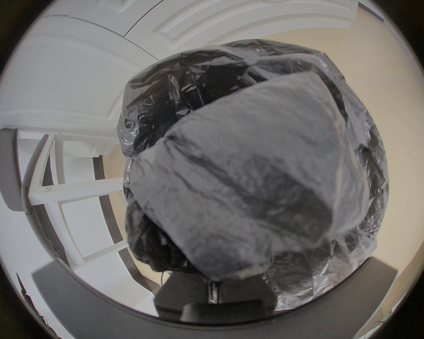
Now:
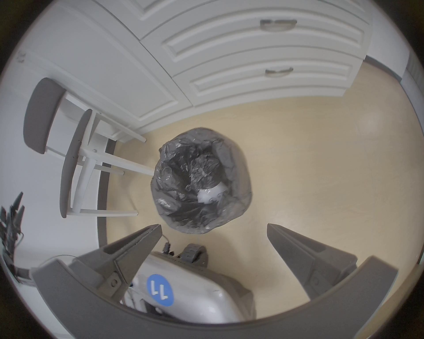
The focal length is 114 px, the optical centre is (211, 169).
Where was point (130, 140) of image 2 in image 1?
[113, 149]
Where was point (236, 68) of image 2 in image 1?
out of view
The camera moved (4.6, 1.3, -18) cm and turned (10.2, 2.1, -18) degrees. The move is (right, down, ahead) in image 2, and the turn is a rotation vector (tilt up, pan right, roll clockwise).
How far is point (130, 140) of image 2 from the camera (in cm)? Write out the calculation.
Match in image 1: (113, 149)
Lens distortion: too large to triangulate
Depth ~ 83.0 cm
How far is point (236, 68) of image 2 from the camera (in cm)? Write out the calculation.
Match in image 1: out of view, so can't triangulate
Depth ~ 32.2 cm
